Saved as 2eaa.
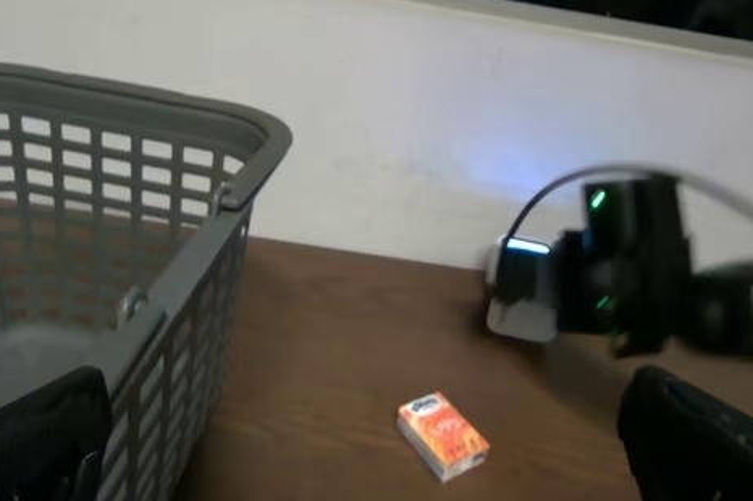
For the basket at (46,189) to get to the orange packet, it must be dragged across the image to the right.
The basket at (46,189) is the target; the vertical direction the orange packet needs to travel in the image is up.
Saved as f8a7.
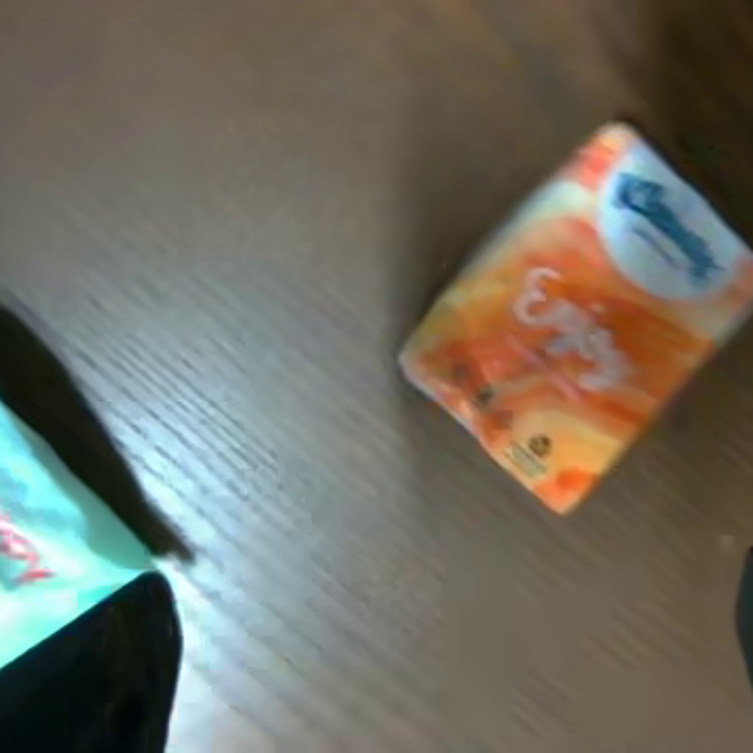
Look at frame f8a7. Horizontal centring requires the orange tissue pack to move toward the left.
